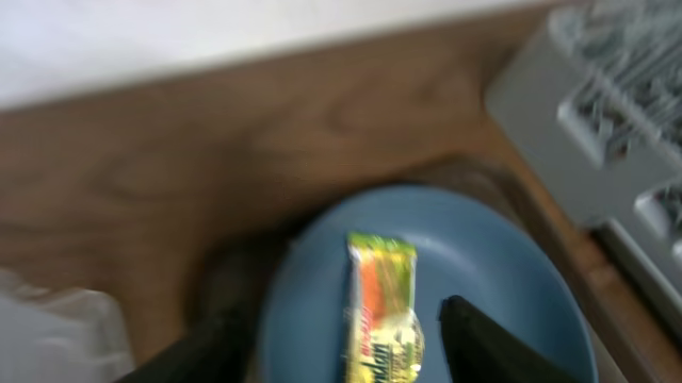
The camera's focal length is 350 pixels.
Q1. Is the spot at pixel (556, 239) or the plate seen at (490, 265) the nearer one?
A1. The plate seen at (490, 265).

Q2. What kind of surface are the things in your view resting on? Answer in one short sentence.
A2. They are on a brown surface that looks like wood.

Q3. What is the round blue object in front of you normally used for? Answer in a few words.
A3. Serving or holding food.

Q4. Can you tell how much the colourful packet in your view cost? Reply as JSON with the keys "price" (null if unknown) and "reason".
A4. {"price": null, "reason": "I can't tell what it cost from the photo."}

